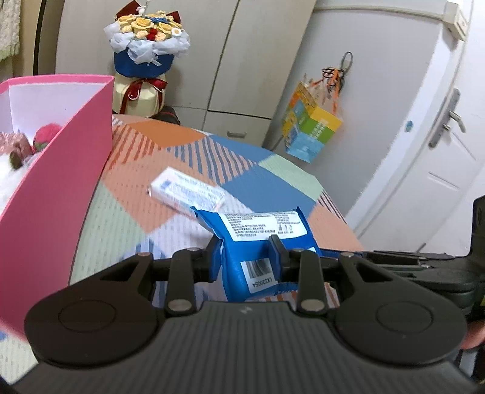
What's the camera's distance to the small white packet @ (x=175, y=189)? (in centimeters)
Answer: 24 centimeters
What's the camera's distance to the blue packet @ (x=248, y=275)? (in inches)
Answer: 5 inches
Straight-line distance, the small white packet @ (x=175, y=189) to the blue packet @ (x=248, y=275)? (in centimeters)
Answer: 14 centimeters
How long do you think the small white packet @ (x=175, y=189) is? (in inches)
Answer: 3 inches
